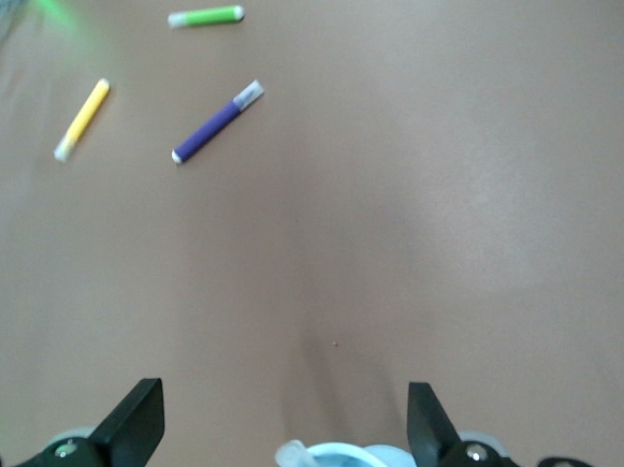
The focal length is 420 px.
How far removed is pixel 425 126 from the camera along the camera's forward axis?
38.1cm

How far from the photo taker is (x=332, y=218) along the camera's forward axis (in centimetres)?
38.3

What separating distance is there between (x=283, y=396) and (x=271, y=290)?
9.3cm

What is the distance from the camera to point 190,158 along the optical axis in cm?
49.2

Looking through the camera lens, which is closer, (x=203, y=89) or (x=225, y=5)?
(x=203, y=89)

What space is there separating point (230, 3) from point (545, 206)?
1.639 ft

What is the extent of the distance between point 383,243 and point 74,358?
35.4 cm

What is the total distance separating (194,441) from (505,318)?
0.896 ft

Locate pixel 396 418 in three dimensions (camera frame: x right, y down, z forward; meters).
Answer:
(0.061, 0.134, 0.297)

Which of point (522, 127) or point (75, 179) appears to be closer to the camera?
point (522, 127)

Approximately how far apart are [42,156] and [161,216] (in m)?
0.297

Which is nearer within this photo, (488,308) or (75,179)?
(488,308)

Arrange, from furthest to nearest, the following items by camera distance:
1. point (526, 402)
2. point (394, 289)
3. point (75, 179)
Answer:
point (75, 179) → point (394, 289) → point (526, 402)

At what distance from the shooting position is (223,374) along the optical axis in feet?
1.204

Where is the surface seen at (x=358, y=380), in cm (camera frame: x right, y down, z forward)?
(3.6, 11.4, 31.8)

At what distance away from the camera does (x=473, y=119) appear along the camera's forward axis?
0.364 metres

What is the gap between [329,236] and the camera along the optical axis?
37.7 cm

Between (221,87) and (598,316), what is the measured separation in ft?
1.500

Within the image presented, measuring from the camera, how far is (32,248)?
0.552m

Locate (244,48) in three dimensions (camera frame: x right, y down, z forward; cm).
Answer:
(-8.6, -23.5, 53.1)

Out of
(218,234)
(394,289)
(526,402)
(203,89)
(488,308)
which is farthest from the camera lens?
(203,89)

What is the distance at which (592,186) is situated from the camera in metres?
0.304

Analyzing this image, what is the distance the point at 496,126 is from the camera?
1.157ft
